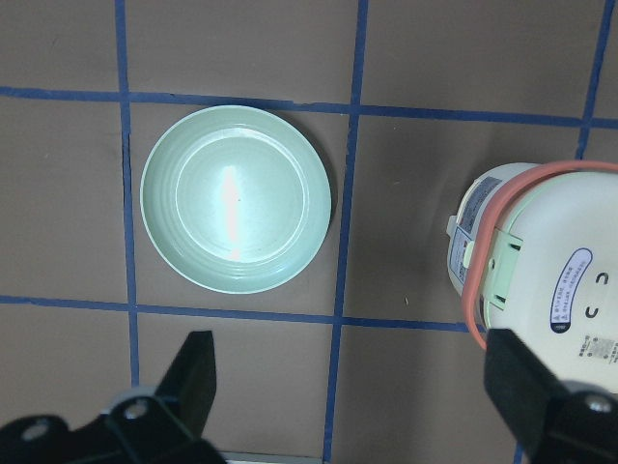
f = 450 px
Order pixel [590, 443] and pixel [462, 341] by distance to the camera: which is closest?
pixel [590, 443]

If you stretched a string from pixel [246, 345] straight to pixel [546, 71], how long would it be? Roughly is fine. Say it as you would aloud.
forty-four centimetres

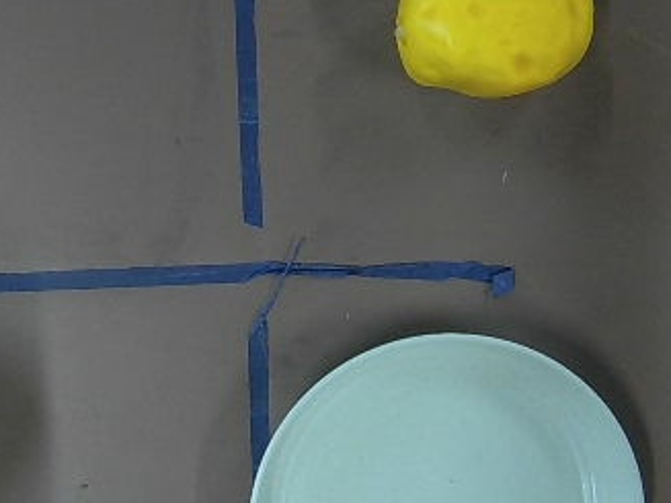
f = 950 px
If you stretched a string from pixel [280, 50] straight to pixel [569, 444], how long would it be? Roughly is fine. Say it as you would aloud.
twenty-five centimetres

